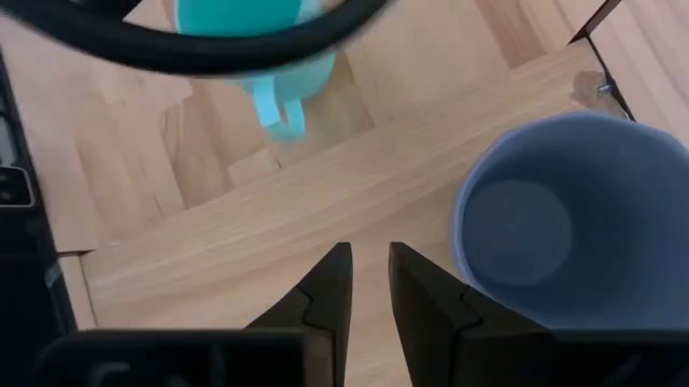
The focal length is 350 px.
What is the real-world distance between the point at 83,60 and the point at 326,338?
43.1 cm

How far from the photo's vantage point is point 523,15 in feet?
0.875

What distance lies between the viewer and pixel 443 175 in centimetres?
22.5

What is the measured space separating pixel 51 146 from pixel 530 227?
1.439 ft

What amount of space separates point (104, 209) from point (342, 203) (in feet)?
0.809

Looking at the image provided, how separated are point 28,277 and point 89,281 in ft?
0.436

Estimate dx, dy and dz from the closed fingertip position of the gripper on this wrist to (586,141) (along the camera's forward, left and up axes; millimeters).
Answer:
(28, -86, 40)

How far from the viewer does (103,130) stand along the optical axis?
33.9 centimetres

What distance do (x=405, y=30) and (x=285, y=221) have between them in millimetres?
183

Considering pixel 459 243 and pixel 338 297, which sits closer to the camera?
pixel 338 297

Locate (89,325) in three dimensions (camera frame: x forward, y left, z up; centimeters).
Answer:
(27.2, 20.0, -10.1)

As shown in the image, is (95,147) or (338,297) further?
(95,147)

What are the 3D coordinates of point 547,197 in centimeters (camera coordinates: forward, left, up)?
(20.3, -11.9, 0.0)

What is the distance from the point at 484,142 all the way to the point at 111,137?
1.104 feet

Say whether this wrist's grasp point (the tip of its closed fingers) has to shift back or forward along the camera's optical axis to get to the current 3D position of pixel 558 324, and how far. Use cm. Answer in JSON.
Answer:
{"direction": "forward", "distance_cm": 3.9}

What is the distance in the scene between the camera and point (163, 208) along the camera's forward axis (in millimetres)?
318

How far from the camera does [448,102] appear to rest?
228 mm

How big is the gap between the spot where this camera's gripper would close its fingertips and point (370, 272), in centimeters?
12.5

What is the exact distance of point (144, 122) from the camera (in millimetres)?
330

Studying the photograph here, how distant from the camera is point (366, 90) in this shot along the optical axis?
0.287 metres

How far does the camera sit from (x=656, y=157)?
0.123 metres

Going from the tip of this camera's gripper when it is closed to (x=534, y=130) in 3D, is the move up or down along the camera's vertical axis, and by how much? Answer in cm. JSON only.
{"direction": "up", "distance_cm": 4.3}

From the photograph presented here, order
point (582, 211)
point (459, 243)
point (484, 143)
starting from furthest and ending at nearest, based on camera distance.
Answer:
point (484, 143) → point (582, 211) → point (459, 243)

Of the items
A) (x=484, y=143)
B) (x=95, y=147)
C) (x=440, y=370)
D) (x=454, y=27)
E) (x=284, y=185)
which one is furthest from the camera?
(x=95, y=147)

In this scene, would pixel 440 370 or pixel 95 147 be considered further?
pixel 95 147

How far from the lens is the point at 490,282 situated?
0.206m

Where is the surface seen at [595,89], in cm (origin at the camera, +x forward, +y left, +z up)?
(21.1, -15.4, 6.5)
